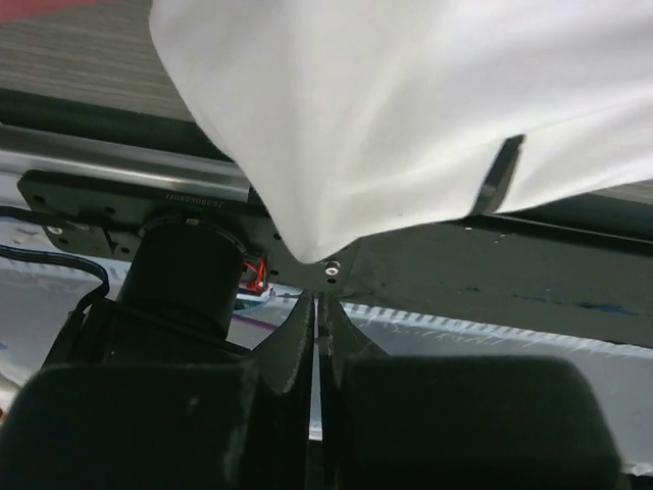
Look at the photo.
How far is the white cloth at x=365, y=114 from where the fingertips are, in m? Answer: 0.066 metres.
